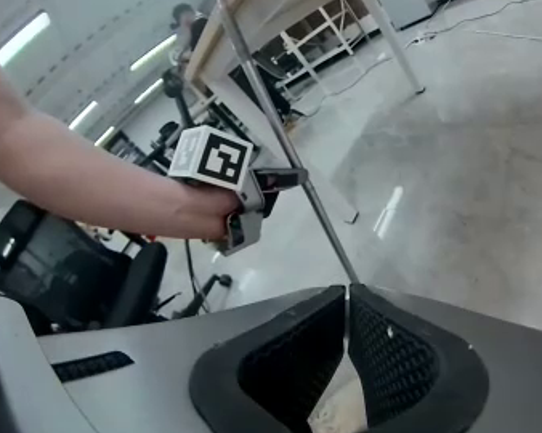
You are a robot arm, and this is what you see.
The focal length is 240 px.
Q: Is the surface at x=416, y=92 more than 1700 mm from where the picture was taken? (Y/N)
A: N
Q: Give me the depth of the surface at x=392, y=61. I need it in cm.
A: 160.1 cm
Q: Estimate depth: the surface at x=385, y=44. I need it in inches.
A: 81.4 in
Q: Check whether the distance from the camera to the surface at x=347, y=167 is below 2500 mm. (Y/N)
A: Y
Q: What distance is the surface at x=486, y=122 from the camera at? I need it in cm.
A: 59.8 cm
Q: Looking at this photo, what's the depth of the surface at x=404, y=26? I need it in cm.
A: 198.5 cm
